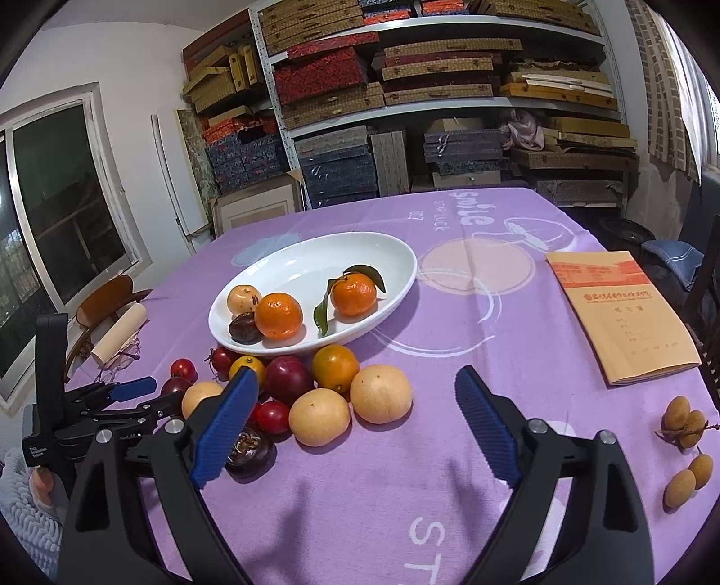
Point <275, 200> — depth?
1399 millimetres.

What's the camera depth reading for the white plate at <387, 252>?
357 millimetres.

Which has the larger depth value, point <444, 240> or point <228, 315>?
Point <444, 240>.

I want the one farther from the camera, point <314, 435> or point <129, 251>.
Point <129, 251>.

